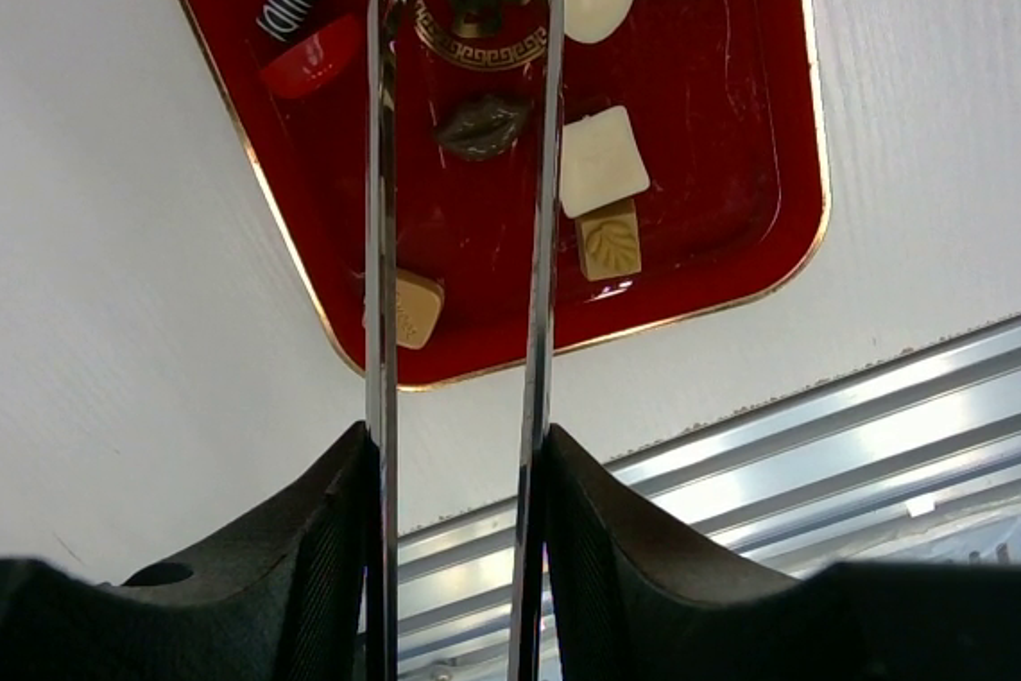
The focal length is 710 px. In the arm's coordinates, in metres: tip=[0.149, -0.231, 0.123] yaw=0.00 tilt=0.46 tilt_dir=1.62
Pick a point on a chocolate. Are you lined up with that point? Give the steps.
Chocolate: pixel (484, 128)
Going straight down, the gripper lands at: (464, 285)
Error right in the image: about 0.007 m
Error up in the image: about 0.055 m
Image right, in the arm's axes = (cos(yaw), sin(yaw)) = (cos(0.00), sin(0.00)) = (1.000, 0.000)
Image up, in the arm's axes = (-sin(yaw), cos(yaw)) = (0.000, 1.000)
Move = error right * image right + error up * image up = 0.007 * (1.000, 0.000) + 0.055 * (0.000, 1.000) = (0.007, 0.055) m
Goal = tip + move = (0.149, -0.231) + (0.007, 0.055) = (0.156, -0.176) m
Distance to move = sqrt(0.007^2 + 0.055^2) = 0.055 m
Lined up (within 0.02 m)? 0.055 >= 0.02, so no
